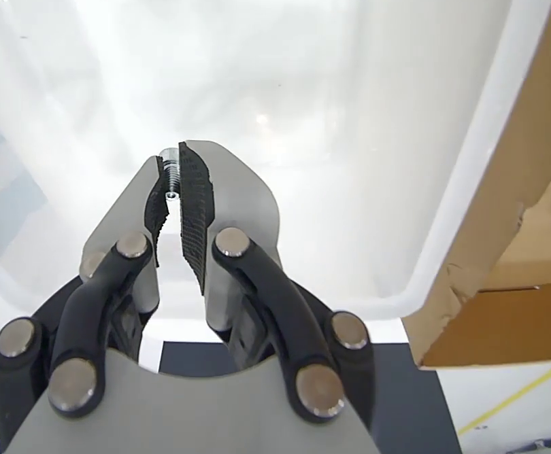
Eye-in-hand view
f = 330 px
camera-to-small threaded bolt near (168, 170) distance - 11.8 cm
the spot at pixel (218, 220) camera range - 9.7 cm
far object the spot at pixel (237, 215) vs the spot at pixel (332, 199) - the spot at pixel (332, 199)
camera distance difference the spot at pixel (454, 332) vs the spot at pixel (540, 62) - 18.2 cm
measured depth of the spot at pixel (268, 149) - 20.8 cm
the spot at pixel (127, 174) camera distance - 21.5 cm
